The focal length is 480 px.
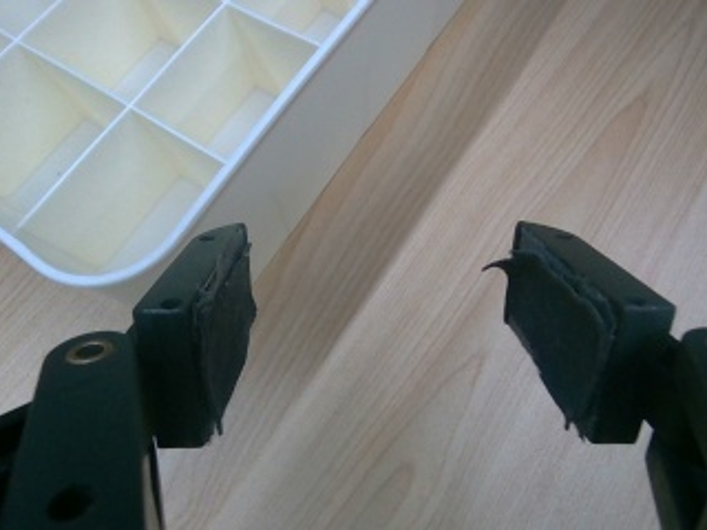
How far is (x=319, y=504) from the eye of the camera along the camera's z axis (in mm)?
167

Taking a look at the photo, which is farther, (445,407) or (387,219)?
(387,219)

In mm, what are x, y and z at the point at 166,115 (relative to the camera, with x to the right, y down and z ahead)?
(-74, -59, 188)

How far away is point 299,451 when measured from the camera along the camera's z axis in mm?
173

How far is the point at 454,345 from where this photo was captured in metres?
0.183

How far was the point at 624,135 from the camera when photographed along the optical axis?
21.1cm

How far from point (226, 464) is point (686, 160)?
22.5 cm

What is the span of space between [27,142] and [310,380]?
0.163m

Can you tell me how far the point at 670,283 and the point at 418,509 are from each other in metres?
0.129

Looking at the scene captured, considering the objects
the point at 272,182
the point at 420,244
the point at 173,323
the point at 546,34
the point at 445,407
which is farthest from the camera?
the point at 546,34

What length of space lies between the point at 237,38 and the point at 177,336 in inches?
6.45

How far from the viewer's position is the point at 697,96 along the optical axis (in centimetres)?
21.7

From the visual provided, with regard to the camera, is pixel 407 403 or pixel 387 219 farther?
pixel 387 219

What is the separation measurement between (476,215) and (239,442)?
0.130 m

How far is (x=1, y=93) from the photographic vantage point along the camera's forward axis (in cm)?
18.8

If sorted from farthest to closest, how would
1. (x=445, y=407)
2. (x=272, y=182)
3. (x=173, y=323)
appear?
(x=445, y=407) → (x=272, y=182) → (x=173, y=323)

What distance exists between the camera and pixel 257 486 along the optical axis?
0.170 metres

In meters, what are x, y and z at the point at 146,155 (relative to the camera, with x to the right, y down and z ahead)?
(-0.081, -0.043, 0.186)

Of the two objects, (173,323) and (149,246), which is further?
(149,246)

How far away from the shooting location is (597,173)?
0.675 feet

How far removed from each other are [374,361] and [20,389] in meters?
0.141

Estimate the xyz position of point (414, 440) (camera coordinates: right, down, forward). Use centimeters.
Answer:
(2.2, 6.3, 17.3)

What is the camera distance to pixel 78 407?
60 millimetres
